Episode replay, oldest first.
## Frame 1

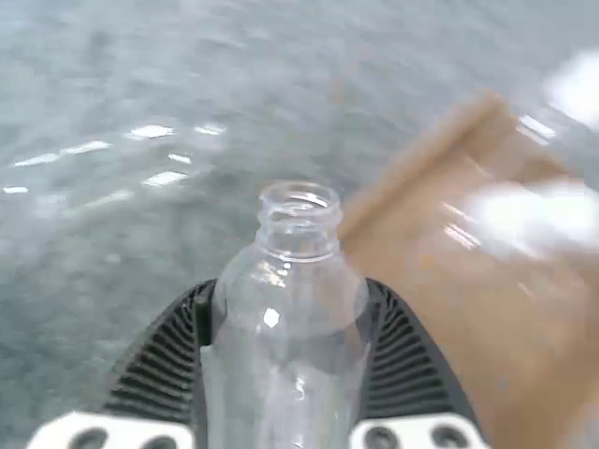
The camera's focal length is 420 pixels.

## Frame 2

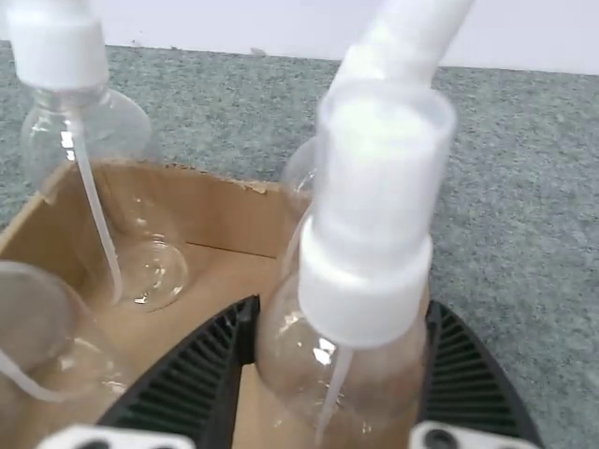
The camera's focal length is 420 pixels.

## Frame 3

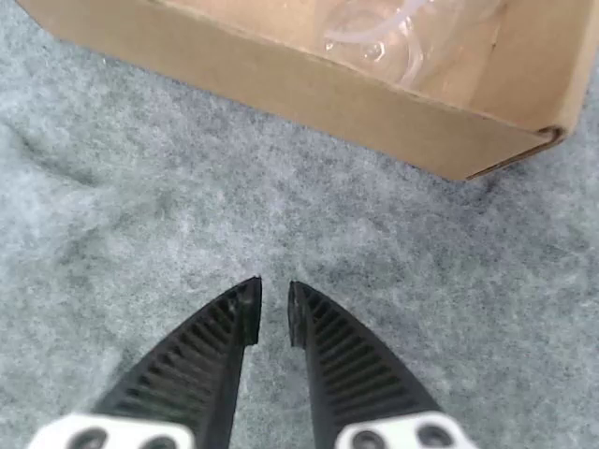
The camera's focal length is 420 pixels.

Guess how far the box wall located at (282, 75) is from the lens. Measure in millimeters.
112 mm.
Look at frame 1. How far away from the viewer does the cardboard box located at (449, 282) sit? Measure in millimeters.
276 mm.
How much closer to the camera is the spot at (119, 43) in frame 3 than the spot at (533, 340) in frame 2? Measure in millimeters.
64 mm.
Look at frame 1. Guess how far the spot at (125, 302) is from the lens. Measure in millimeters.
241 mm.
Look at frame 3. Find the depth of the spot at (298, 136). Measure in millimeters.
145 mm.
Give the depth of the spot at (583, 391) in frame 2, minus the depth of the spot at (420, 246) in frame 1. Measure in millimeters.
-101 mm.
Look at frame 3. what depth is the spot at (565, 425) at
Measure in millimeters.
143 mm.
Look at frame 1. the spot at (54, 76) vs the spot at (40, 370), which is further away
The spot at (54, 76).
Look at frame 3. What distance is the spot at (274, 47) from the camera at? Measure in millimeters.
99 mm.
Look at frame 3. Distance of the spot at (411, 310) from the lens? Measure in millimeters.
142 mm.
